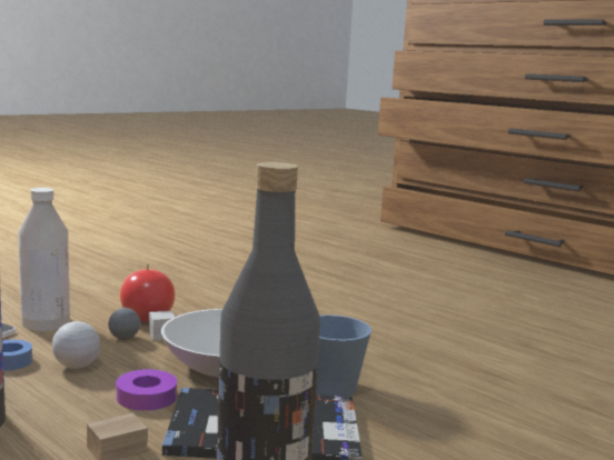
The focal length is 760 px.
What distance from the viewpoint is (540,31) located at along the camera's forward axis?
1.516 meters

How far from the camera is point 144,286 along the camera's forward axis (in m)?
1.043

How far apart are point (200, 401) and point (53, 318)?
1.043 feet

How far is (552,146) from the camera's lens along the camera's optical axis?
1437 millimetres

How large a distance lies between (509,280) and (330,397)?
26.08 inches

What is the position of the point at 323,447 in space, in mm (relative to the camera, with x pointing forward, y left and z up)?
(733, -15, -212)

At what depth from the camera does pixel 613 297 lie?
4.380ft

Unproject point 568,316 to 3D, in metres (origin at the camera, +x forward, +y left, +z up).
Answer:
(1.217, -0.414, -0.137)

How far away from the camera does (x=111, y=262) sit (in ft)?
4.490

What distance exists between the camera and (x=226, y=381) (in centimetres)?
56.2

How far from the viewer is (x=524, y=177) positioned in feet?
5.168

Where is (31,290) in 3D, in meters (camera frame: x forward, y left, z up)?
(1.004, 0.373, -0.082)

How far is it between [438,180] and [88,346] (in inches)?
40.72

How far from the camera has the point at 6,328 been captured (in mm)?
996

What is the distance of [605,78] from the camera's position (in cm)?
139.4
